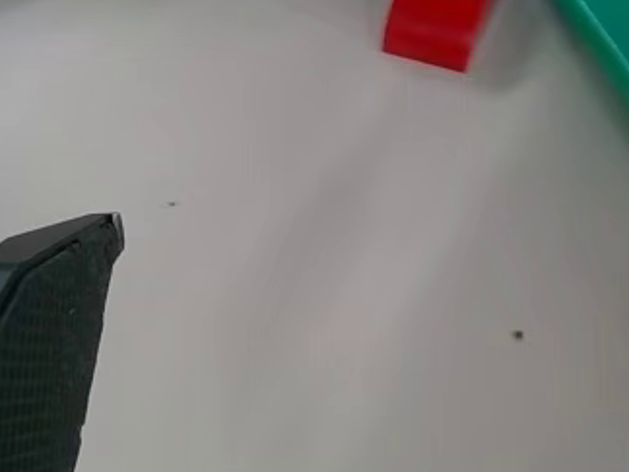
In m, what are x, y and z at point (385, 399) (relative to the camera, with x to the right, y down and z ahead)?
(0.018, 0.040, 0.193)

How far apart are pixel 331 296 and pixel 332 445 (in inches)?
1.68

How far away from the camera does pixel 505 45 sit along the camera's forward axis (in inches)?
10.93

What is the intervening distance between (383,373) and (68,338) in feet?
0.401

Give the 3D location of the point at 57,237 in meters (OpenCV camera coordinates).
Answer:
(-0.028, 0.000, 0.087)

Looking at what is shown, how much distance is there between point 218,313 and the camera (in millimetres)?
211

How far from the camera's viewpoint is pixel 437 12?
10.16 inches

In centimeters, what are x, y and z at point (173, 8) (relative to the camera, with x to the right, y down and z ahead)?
(-5.6, -9.0, 30.1)

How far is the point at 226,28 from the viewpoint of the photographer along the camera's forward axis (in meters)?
0.292

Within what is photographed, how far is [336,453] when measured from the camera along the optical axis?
0.605 ft

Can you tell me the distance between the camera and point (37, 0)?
1.005 ft

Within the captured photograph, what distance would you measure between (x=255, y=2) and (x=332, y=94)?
63mm

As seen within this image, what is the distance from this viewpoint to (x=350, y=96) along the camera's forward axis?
0.265 meters

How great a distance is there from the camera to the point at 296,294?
0.214m

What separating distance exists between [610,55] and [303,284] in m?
0.115

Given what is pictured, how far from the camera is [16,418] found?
0.237 ft

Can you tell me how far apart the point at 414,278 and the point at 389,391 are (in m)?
0.035

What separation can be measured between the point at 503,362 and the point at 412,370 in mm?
23
